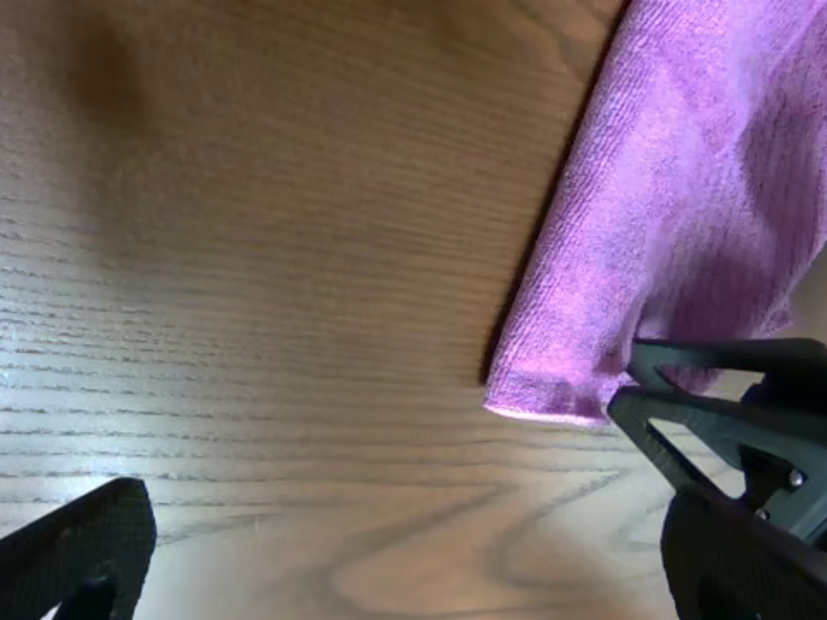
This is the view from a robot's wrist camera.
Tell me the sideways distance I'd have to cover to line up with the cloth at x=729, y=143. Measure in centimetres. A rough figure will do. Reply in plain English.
Laterally, the cloth lies away from the gripper tips by 15 cm right.
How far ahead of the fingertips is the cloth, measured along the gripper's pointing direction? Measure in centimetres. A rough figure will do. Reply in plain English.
Along the gripper's pointing direction, the cloth lies ahead of the fingertips by 19 cm.
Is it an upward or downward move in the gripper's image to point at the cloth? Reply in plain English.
Seen from the hand camera, aiming at the cloth calls for a shift up.
